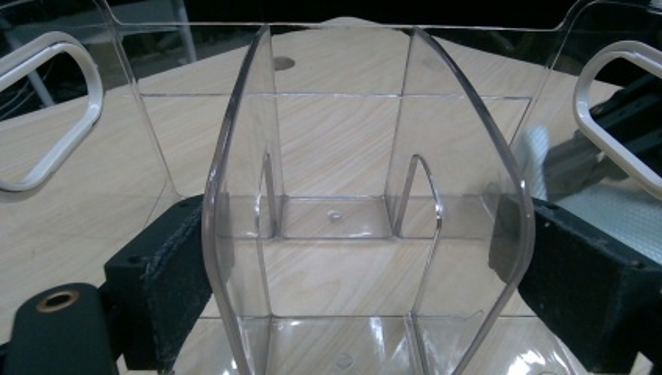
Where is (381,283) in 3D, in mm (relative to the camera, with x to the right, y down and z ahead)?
(31, 58, 207)

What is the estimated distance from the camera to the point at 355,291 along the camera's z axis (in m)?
0.202

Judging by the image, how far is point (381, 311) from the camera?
0.632ft

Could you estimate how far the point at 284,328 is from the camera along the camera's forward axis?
0.606ft

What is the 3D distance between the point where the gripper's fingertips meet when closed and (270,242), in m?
0.129

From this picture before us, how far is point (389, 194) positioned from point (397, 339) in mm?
102

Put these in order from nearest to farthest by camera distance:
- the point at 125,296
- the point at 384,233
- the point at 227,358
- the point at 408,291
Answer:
the point at 125,296
the point at 227,358
the point at 408,291
the point at 384,233

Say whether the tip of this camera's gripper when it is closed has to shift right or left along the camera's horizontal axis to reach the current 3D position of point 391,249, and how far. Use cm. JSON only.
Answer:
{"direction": "right", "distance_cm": 3.0}

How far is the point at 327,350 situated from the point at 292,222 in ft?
0.303

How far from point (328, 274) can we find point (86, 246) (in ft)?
0.534

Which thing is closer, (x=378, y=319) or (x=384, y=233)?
(x=378, y=319)

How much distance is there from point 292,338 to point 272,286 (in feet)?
0.113

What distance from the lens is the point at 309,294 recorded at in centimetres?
20.1

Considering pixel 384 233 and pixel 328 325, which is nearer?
pixel 328 325

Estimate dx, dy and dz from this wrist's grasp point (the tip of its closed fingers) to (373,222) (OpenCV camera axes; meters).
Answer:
(0.021, 0.017, 0.129)

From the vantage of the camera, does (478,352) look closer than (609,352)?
No

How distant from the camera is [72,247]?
223 millimetres

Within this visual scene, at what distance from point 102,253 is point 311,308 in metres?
0.143

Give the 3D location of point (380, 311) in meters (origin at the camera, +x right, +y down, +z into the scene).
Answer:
(0.028, 0.070, 0.193)

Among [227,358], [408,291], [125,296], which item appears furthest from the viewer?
[408,291]

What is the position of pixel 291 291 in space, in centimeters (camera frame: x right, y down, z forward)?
(-2.4, 6.1, 20.1)

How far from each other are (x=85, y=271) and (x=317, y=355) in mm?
155

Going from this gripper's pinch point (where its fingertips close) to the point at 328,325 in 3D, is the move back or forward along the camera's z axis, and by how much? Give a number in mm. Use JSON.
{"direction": "forward", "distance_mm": 73}

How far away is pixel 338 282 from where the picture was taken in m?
0.207

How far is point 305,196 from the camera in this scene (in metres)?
0.260

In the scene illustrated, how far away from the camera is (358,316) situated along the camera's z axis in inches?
7.50

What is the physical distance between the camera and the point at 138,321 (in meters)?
0.064
